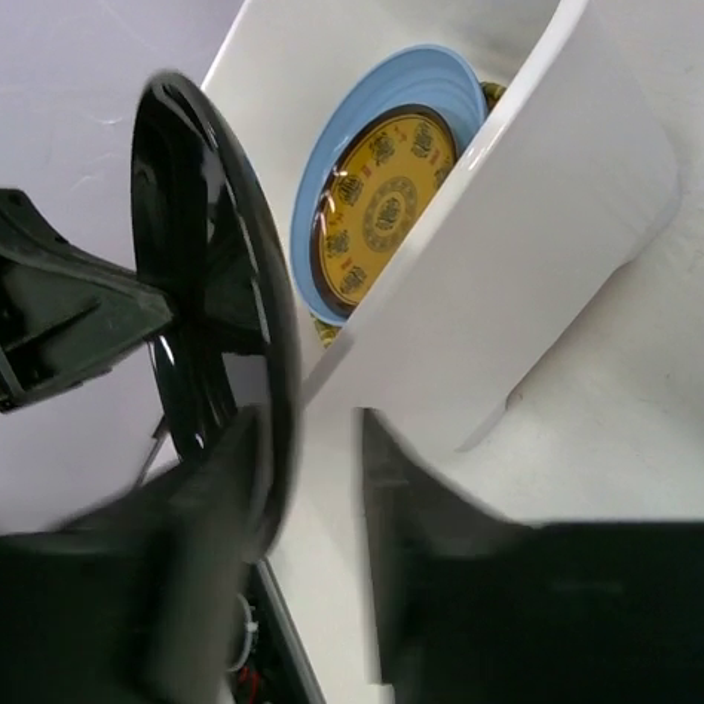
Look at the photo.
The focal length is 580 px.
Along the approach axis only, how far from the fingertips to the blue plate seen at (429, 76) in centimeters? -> 30.0 cm
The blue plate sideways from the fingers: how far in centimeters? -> right: 6.8 cm
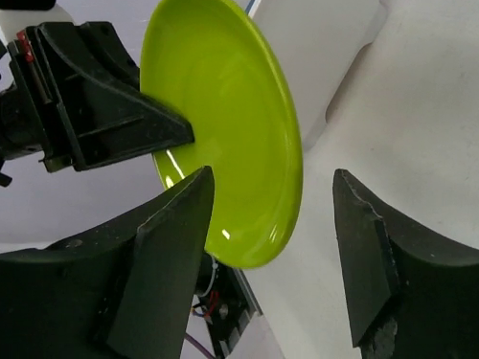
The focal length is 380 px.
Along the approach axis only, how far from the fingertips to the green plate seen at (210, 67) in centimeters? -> 8.1 cm
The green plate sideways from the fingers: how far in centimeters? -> left: 3.8 cm
